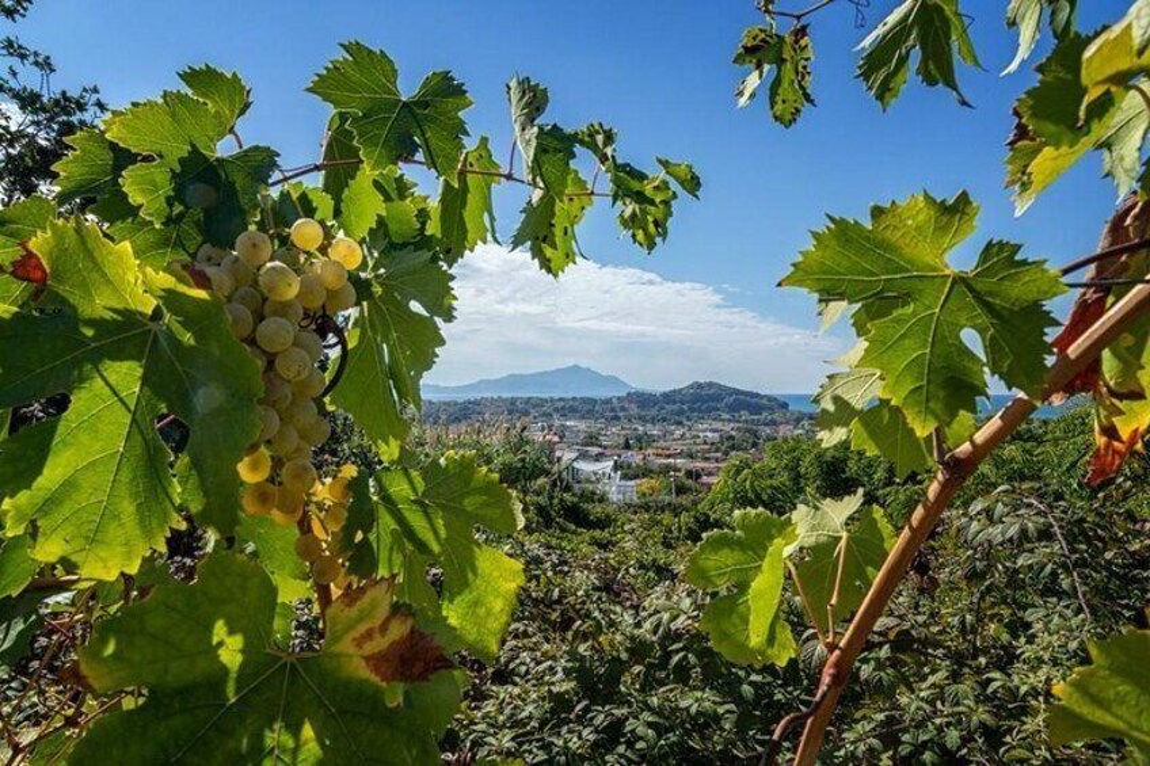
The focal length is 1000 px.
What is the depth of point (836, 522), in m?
0.660
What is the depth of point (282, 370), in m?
0.515
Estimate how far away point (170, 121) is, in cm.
56.9
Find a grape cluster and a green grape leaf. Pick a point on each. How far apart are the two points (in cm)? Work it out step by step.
Grape cluster: pixel (289, 376), depth ≈ 51.6 cm
Green grape leaf: pixel (262, 678), depth ≈ 48.0 cm
Difference across the image ≈ 14.5 cm
Depth difference = 51.6 - 48.0 = 3.6 cm
Straight-line distance = √(difference across the image² + depth difference²) = √(14.5² + 3.6²) = 14.9 cm
